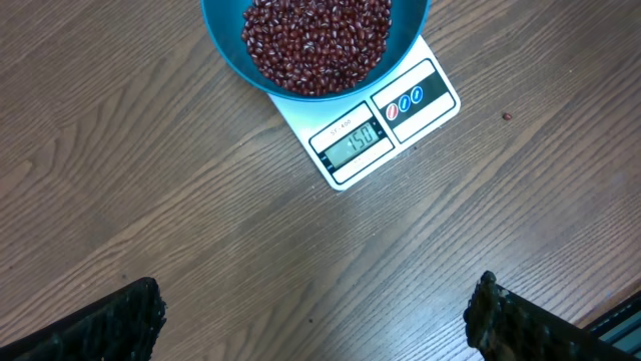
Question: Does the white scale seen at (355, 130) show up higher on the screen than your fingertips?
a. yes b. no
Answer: a

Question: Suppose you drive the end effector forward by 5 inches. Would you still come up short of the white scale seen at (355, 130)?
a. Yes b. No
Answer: a

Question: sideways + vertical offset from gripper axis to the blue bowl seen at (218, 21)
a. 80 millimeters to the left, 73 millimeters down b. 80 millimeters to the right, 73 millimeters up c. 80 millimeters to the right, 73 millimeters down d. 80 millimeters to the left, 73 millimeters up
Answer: d

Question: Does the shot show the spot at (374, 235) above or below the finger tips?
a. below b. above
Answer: b

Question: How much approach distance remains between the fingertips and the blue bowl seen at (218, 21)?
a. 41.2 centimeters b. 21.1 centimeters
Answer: b

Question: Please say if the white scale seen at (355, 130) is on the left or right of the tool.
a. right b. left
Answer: a

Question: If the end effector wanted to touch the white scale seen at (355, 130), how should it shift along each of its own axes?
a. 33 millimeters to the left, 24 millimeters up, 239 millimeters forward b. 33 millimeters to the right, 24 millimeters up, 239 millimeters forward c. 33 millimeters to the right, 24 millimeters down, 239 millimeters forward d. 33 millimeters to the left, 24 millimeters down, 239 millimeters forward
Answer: c

